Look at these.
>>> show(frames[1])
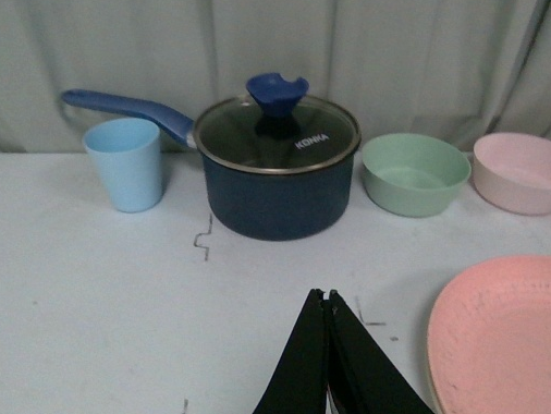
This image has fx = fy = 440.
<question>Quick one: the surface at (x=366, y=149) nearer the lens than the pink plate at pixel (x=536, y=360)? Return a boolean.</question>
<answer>false</answer>
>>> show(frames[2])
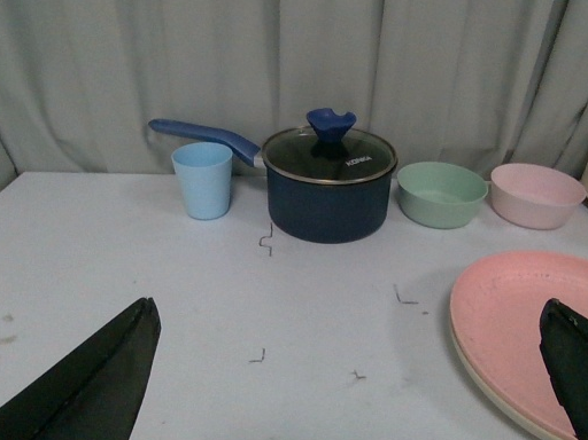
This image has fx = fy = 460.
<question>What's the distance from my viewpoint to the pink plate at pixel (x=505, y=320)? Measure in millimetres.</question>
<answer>Close to 441 mm.</answer>
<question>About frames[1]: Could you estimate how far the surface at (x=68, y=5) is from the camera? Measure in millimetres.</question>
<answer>It's 438 mm away.</answer>
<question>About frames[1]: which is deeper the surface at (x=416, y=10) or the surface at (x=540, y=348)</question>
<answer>The surface at (x=416, y=10), by depth.</answer>
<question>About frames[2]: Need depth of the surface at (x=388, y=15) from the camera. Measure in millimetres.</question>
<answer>Estimated at 539 mm.</answer>
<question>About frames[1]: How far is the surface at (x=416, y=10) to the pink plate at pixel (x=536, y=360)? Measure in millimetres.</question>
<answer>roughly 336 mm</answer>
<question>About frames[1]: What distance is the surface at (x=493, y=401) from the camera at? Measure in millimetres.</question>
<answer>The depth is 294 mm.</answer>
